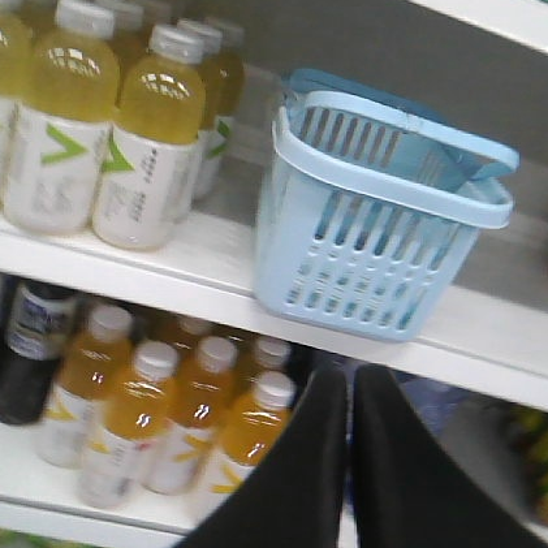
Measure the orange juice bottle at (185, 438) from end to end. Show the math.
Physical span ~ 18.5 cm
Opposite edges: (169, 494), (217, 337)
Span in the image = sqrt((217 - 169)**2 + (494 - 337)**2) = 164 px
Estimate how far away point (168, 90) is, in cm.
49.2
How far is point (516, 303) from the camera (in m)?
0.752
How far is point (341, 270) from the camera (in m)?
0.511
